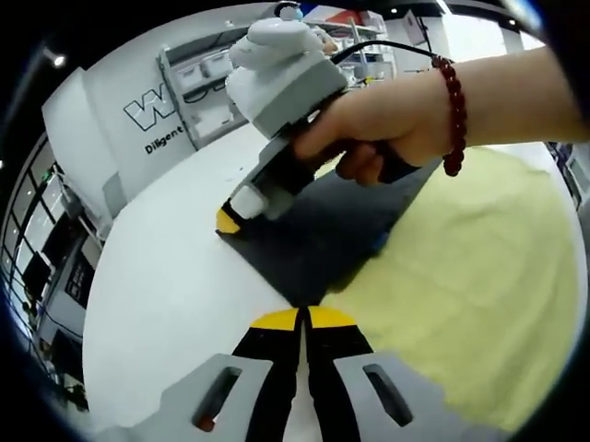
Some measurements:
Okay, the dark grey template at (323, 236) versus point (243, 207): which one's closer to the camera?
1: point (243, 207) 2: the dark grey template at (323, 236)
1
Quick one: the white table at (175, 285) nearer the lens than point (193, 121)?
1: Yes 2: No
1
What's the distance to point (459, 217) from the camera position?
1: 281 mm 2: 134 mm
2
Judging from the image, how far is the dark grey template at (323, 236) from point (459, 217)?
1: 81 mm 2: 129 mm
2
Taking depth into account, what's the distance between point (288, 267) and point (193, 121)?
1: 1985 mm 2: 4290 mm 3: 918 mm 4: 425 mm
1
